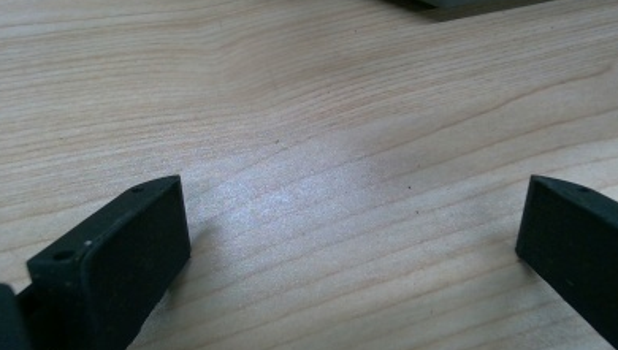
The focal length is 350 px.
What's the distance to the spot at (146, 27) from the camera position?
approx. 0.137 m
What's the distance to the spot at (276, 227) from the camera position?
approx. 0.101 m
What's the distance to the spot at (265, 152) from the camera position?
approx. 0.111 m
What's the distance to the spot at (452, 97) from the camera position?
approx. 0.119 m
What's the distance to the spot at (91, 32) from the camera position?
approx. 0.137 m
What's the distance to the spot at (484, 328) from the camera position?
approx. 0.087 m
